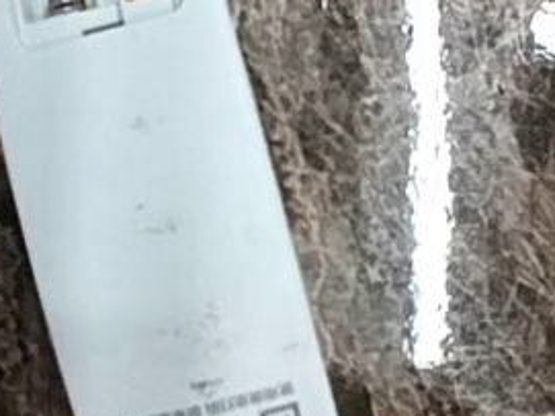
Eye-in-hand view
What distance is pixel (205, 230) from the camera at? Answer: about 92 mm
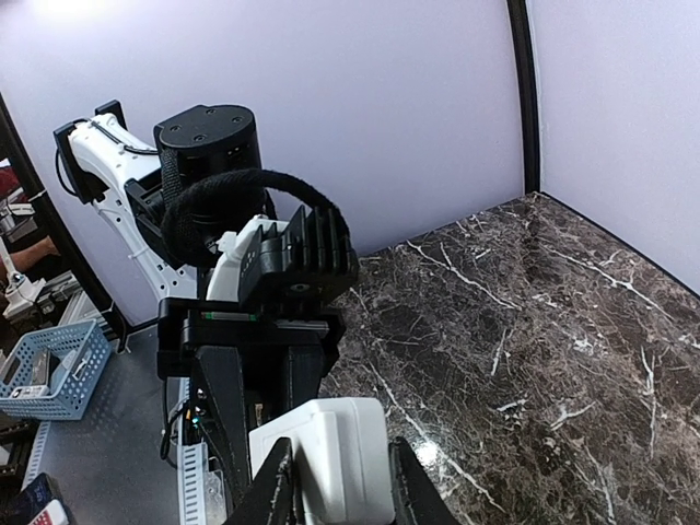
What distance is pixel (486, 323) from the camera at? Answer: about 529 mm
